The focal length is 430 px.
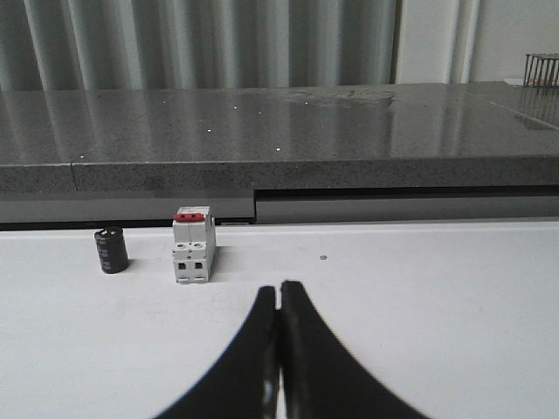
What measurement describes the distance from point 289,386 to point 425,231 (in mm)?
512

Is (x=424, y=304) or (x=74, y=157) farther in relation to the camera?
(x=74, y=157)

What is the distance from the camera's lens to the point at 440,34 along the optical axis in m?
1.016

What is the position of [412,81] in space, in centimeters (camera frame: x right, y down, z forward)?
(33.3, -28.8, 105.9)

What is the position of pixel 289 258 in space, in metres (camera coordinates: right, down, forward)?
(0.015, 0.071, 0.510)

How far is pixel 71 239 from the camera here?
1.850 feet

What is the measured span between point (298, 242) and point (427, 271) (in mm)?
156

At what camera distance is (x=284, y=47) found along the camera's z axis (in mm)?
1008

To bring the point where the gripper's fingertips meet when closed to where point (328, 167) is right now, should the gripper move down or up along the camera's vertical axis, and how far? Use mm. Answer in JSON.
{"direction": "up", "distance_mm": 73}

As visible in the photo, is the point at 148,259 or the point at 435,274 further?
the point at 148,259

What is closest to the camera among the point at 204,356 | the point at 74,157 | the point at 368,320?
the point at 204,356

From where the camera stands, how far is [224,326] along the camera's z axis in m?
0.404

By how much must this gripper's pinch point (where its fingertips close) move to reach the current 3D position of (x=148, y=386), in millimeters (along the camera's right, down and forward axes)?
(-104, 115, 224)

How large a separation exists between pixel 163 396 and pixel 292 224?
30.4 cm

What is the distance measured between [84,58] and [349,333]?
0.942 meters

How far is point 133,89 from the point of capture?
1070mm

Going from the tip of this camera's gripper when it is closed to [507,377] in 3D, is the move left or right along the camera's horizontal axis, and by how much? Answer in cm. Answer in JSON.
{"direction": "right", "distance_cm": 17.8}

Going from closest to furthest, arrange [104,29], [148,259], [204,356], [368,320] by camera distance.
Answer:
[204,356]
[368,320]
[148,259]
[104,29]

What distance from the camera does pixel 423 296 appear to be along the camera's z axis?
438mm

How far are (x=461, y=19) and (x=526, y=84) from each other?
0.212 metres

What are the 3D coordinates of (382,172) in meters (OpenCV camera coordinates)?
(0.134, -0.034, 0.546)

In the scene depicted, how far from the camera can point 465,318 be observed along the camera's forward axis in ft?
1.329

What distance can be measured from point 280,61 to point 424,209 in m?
0.589

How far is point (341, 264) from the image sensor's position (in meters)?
0.495

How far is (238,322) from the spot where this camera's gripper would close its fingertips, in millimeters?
305

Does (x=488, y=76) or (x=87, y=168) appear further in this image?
(x=488, y=76)

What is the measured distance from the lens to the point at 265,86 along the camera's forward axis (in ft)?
3.489
